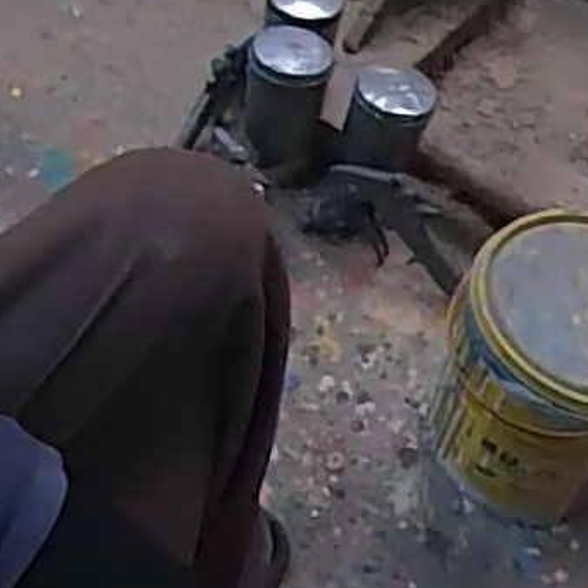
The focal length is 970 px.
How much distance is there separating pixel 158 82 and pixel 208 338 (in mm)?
720

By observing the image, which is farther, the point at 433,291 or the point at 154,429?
the point at 433,291

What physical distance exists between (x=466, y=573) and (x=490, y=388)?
0.182 m

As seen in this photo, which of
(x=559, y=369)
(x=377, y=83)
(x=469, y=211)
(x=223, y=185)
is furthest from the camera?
(x=469, y=211)

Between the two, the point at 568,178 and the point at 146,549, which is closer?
the point at 146,549

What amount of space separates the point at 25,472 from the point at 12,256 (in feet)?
0.309

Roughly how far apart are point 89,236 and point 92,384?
0.065 m

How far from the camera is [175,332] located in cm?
42.8

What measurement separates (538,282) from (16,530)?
455 mm

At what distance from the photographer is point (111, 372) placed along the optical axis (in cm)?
42.7

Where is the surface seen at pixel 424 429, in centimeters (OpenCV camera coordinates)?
(11.7, 12.0, 87.6)

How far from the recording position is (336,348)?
3.009 ft

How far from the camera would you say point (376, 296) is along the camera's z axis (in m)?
0.950

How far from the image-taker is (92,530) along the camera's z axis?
413 mm

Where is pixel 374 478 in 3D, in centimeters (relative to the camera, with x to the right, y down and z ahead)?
(7.0, 15.7, 85.0)

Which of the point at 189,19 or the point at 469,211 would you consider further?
the point at 189,19

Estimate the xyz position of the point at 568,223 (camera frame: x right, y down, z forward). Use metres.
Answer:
(0.219, -0.056, 0.766)

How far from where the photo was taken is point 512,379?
69.1cm

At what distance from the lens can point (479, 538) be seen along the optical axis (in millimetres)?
822

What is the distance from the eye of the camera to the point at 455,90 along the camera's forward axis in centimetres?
112.3

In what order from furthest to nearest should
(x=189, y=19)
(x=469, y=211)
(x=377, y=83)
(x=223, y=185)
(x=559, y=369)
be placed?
(x=189, y=19)
(x=469, y=211)
(x=377, y=83)
(x=559, y=369)
(x=223, y=185)

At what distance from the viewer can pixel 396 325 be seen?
938mm

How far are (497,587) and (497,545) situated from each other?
0.110 ft
